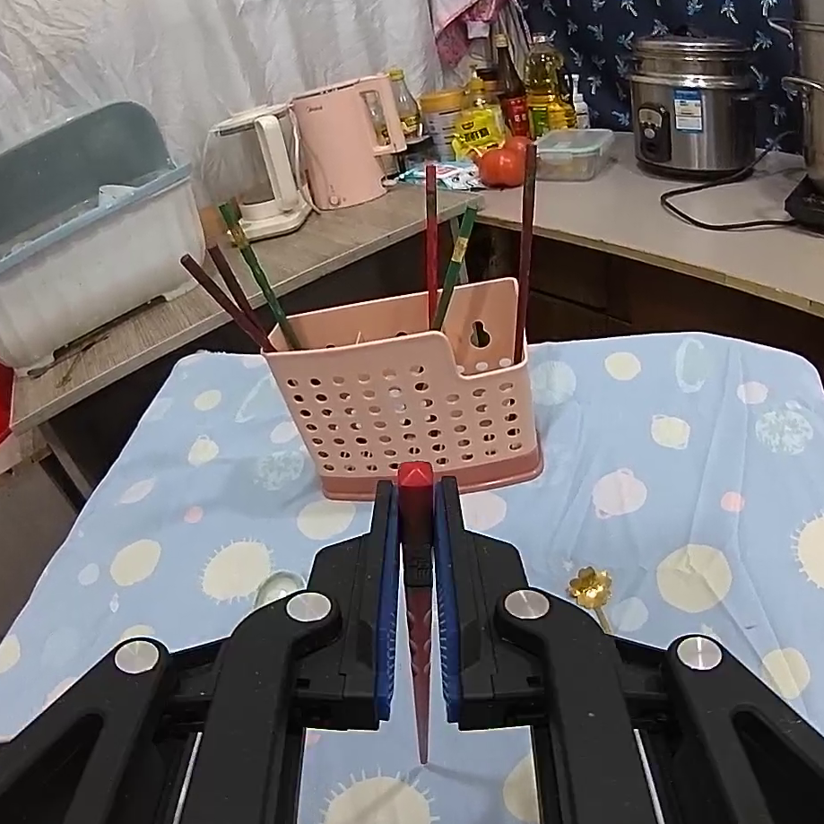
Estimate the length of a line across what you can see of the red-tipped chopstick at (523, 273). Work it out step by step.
True size ≈ 15.6 cm
Opposite edges: (519, 362), (531, 143)
Size in the image = √((531 - 519)² + (362 - 143)²) = 219 px
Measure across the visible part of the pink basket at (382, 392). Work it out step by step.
True size ≈ 17.9 cm
Opposite edges: (293, 417), (528, 377)
Size in the image = √((528 - 293)² + (417 - 377)²) = 238 px
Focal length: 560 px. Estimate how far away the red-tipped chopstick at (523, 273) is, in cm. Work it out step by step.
Depth = focal length × true size / size in the image = 560 × 15.6 / 219 = 39.9 cm
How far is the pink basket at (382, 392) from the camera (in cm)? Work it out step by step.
Depth = focal length × true size / size in the image = 560 × 17.9 / 238 = 42.1 cm
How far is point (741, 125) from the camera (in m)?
0.80
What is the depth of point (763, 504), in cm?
33.6
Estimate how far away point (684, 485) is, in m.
0.38
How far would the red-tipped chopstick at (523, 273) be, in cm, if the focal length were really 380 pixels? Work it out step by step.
Depth = focal length × true size / size in the image = 380 × 15.6 / 219 = 27.1 cm
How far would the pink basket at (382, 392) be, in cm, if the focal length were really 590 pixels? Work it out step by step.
Depth = focal length × true size / size in the image = 590 × 17.9 / 238 = 44.4 cm
